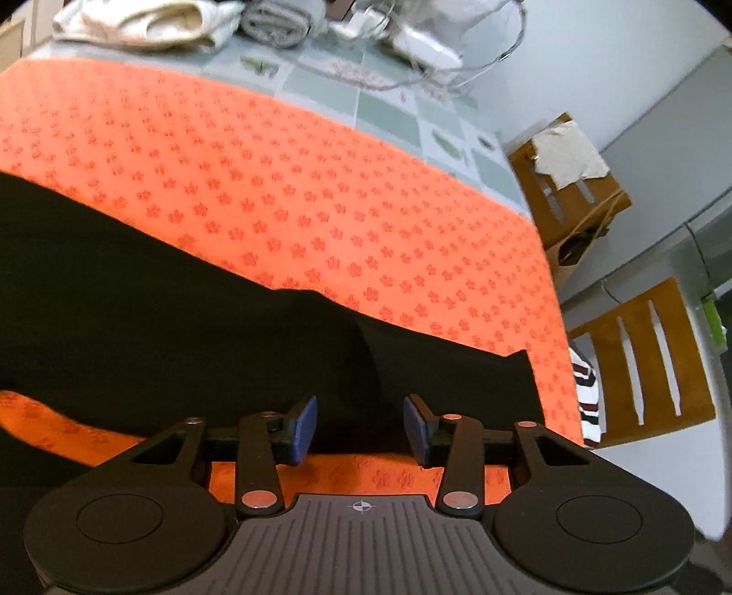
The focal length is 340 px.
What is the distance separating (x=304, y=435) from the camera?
11.0 centimetres

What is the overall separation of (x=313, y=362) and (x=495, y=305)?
202 millimetres

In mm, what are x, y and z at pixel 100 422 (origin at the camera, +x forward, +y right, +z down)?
(125, -126, 49)

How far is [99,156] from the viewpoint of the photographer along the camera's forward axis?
0.602ft

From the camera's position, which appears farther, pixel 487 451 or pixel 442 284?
pixel 442 284

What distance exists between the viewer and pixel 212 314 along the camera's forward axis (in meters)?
0.171

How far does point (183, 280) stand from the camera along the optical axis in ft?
0.564

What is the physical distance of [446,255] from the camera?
312 mm

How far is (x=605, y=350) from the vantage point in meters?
0.804

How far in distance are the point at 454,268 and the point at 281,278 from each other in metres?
0.165

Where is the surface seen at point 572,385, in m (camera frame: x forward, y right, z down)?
(0.330, 0.238, 0.074)

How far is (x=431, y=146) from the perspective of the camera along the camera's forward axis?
0.412 metres

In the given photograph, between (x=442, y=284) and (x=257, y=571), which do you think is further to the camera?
(x=442, y=284)

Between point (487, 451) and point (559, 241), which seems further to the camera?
point (559, 241)

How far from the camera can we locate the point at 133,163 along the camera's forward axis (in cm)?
19.7

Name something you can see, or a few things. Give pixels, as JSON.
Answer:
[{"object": "grey roll", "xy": [279, 23]}]

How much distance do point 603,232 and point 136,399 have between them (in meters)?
1.045

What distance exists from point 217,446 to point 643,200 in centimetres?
129.4
